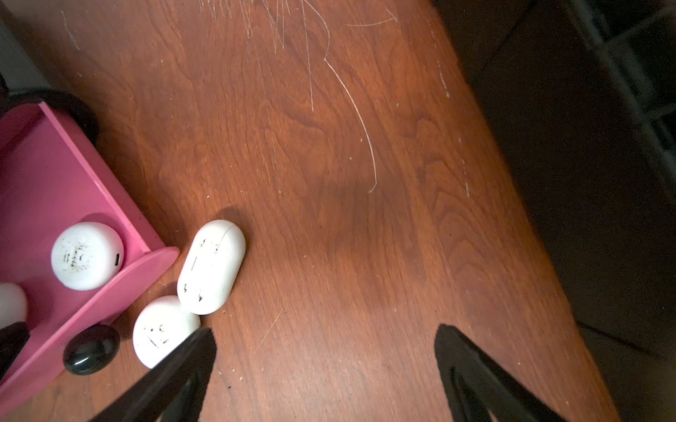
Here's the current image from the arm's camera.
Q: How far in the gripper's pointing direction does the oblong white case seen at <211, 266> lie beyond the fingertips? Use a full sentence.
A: The forward distance from the fingertips along the tool axis to the oblong white case seen at <211, 266> is 7.1 centimetres.
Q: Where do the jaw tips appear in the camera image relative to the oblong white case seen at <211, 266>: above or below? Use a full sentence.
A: In the camera image, the jaw tips are below the oblong white case seen at <211, 266>.
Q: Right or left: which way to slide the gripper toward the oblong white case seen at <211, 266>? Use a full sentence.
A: To line up with the oblong white case seen at <211, 266>, the gripper must shift left.
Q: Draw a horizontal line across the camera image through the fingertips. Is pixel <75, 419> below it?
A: Yes.
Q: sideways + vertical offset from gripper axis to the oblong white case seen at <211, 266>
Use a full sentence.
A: To line the gripper up with the oblong white case seen at <211, 266> in its own frame, it should move 8.5 centimetres to the left and 2.3 centimetres down.
